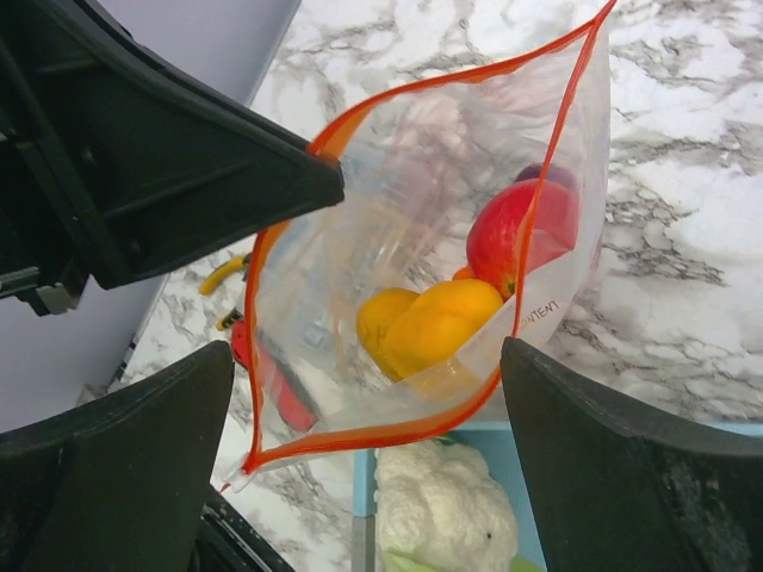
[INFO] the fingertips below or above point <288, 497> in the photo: above
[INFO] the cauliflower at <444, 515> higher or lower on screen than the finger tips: lower
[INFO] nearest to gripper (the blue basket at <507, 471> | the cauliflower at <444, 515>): the cauliflower
